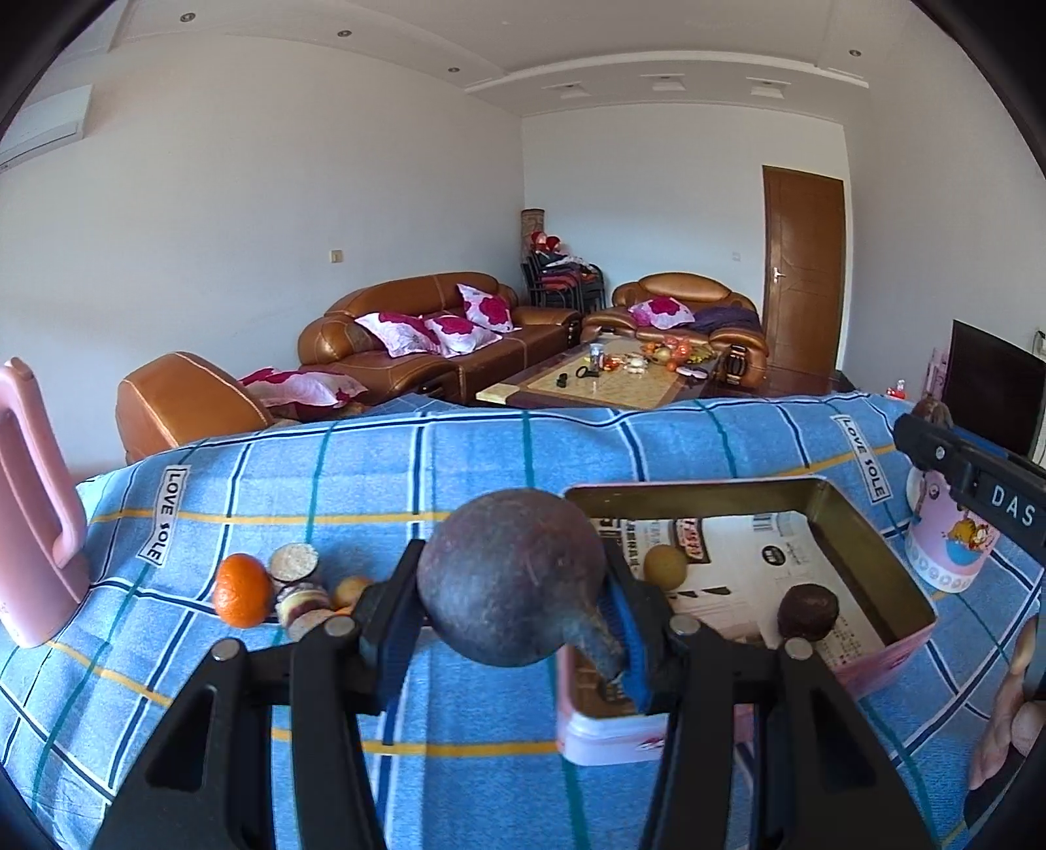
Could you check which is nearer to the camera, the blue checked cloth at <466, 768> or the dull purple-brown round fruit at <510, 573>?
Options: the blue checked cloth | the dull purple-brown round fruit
the dull purple-brown round fruit
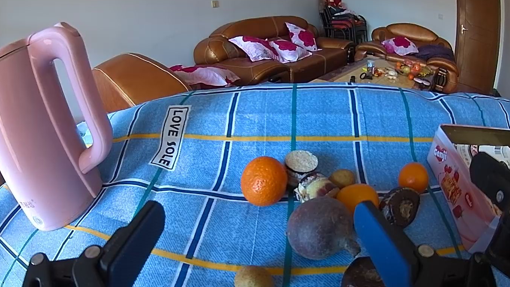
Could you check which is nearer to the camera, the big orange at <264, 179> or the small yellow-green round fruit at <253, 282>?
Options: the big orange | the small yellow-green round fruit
the small yellow-green round fruit
